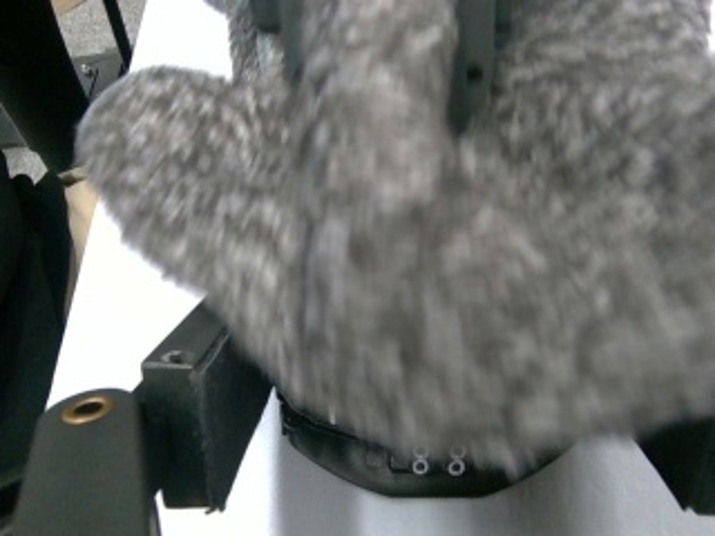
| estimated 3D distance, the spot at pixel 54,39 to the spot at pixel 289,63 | 40.8 centimeters |
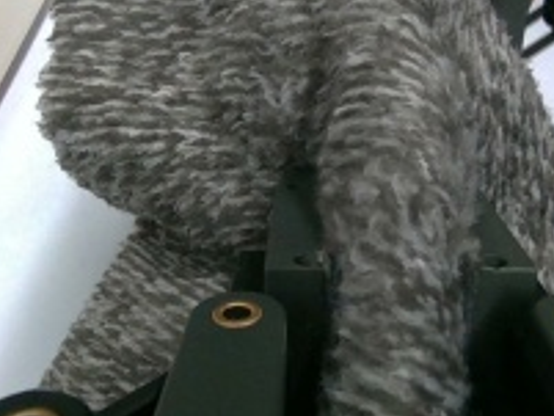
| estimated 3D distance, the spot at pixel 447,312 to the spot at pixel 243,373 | 2.7 centimeters |
